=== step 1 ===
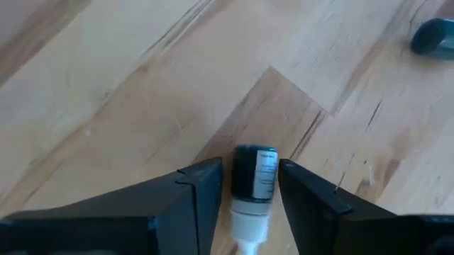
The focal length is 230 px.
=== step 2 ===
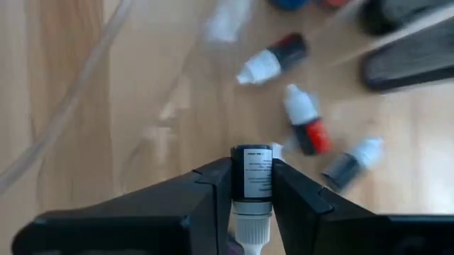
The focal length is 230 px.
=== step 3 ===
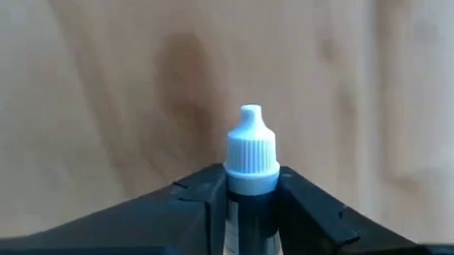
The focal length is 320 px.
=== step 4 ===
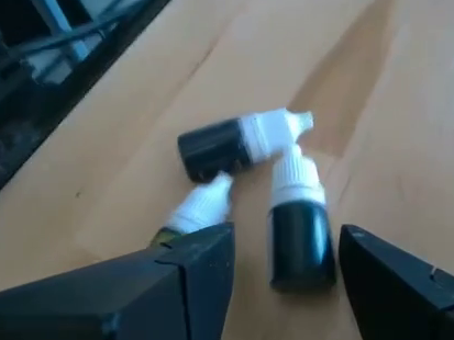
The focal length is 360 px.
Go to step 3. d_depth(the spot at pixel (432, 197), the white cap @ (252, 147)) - 5 cm
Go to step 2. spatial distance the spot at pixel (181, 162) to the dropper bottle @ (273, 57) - 9 cm
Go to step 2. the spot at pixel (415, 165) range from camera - 19 cm
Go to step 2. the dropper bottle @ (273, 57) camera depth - 15 cm
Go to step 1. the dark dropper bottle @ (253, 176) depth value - 9 cm
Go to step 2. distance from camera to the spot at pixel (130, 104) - 14 cm
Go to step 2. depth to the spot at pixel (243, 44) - 16 cm
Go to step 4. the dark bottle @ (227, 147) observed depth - 12 cm
